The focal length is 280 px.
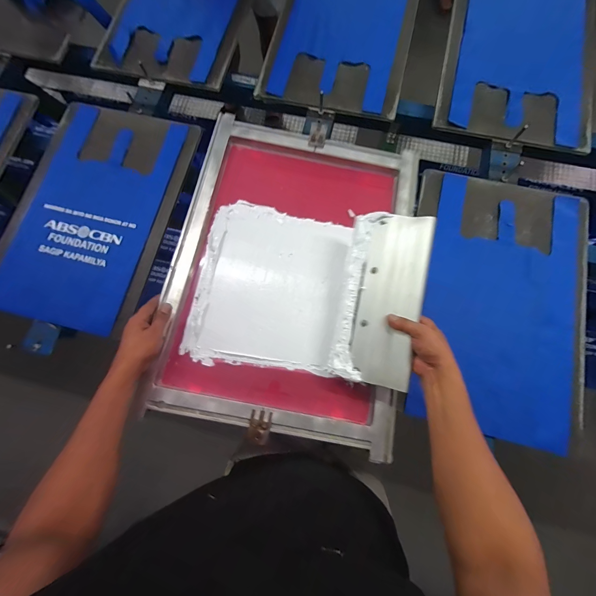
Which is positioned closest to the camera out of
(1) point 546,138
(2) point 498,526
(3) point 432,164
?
(2) point 498,526

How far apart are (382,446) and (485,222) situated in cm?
57.5

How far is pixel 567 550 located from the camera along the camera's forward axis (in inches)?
53.84

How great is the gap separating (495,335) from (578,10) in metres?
0.99

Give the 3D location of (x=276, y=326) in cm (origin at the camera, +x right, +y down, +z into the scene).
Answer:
(-4.4, 5.9, 56.9)

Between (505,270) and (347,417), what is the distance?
51.2 cm

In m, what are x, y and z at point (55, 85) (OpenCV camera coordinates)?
(-1.687, -1.481, 1.919)

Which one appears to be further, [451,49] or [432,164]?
[432,164]

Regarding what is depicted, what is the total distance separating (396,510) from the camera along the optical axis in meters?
0.77

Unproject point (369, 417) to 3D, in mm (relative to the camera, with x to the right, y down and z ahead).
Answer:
(135, 226, 522)

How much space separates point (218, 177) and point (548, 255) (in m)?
0.78

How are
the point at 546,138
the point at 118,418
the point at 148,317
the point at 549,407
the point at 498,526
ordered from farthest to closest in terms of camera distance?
the point at 546,138
the point at 549,407
the point at 148,317
the point at 118,418
the point at 498,526

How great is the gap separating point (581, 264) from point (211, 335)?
0.86 m

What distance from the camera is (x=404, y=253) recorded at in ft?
1.60

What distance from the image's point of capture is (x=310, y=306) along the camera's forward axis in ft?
1.89

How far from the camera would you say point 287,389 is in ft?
1.78

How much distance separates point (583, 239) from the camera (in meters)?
0.66

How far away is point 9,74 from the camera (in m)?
0.86

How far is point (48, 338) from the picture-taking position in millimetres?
673

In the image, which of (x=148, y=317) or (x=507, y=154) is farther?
(x=507, y=154)

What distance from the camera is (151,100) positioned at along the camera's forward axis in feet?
2.68

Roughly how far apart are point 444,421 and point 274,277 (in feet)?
1.28

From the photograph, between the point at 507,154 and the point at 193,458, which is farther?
the point at 193,458
